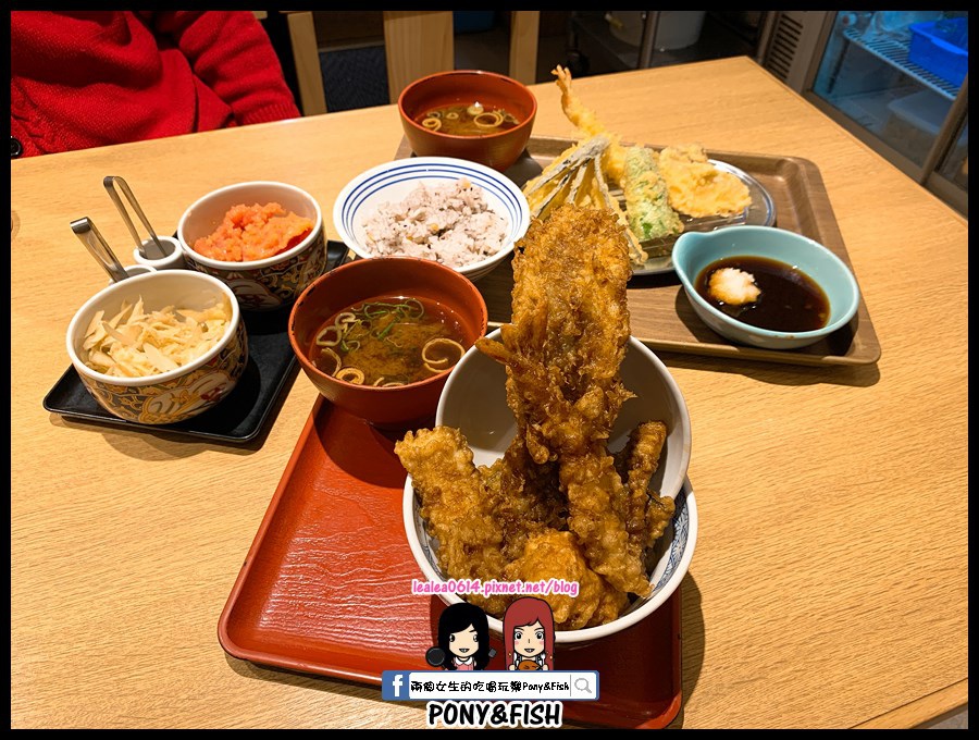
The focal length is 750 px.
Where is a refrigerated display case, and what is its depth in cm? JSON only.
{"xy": [887, 83], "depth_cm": 140.6}
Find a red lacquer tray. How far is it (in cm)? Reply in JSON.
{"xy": [371, 570], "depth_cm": 42.5}
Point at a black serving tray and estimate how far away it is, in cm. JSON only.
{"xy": [233, 407], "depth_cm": 49.6}
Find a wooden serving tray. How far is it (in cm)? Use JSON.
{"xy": [667, 293], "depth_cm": 58.8}
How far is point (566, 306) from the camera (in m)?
0.351
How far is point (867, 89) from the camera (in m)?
1.428
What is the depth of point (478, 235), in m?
0.575
